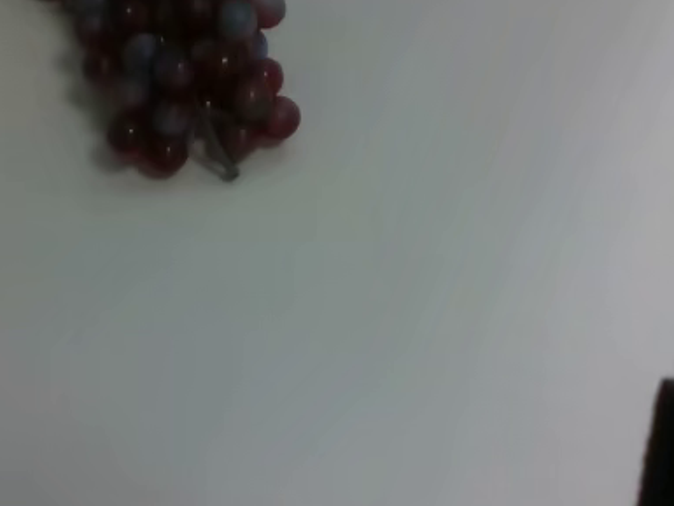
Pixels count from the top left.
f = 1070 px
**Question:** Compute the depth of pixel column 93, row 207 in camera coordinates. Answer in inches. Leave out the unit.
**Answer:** 17.3

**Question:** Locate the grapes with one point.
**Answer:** column 126, row 6

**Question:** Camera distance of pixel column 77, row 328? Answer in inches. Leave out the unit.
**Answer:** 16.1

